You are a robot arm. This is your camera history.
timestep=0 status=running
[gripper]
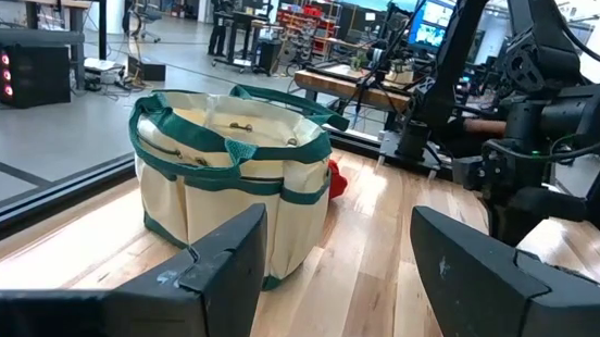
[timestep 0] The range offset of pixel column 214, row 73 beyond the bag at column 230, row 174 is 395 centimeters.
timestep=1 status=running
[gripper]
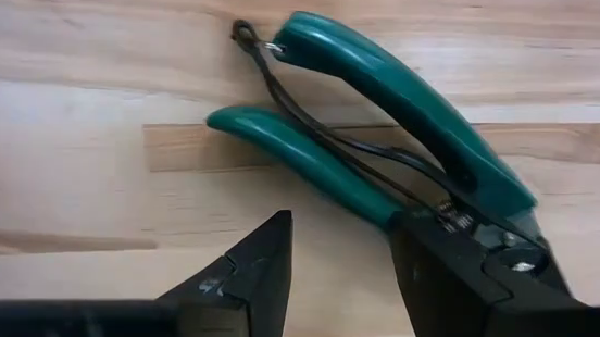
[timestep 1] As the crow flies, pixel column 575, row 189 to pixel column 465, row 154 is 7 centimeters.
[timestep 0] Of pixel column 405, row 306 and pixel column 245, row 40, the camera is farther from pixel column 245, row 40.
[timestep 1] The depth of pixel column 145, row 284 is 13 centimeters.
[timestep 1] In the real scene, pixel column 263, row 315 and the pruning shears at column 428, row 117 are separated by 7 centimeters, point to point.
